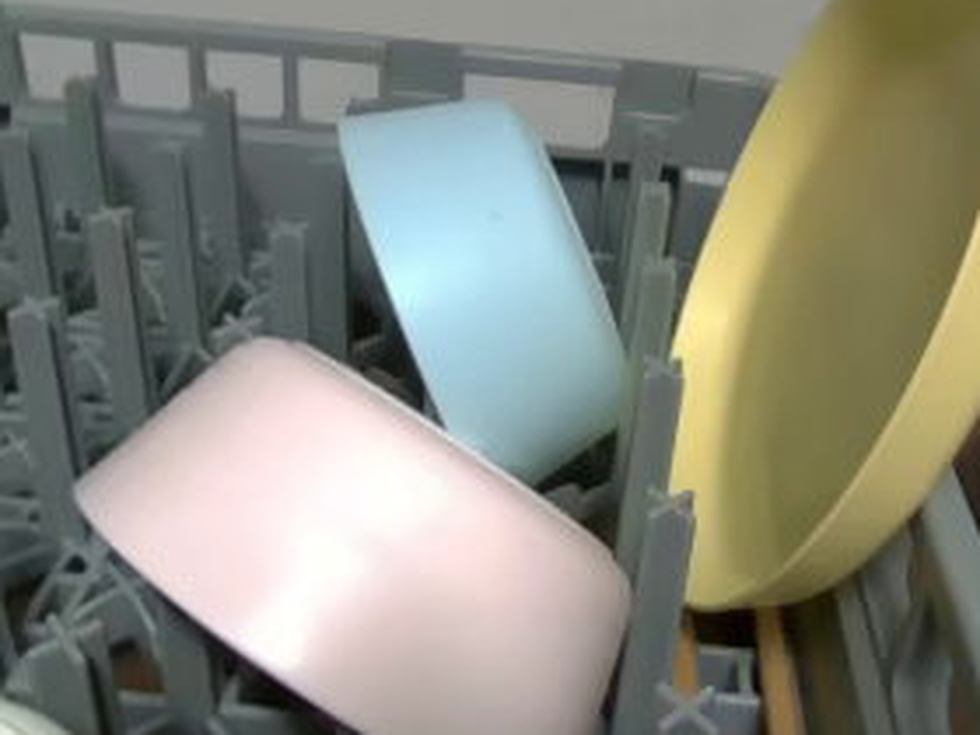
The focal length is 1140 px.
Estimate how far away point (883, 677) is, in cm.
24.2
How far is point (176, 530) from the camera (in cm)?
19.0
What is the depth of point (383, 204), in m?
0.273
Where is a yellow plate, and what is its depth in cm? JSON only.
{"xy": [873, 253], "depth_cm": 31.3}
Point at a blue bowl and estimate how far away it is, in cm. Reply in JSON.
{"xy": [453, 180], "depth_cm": 28.0}
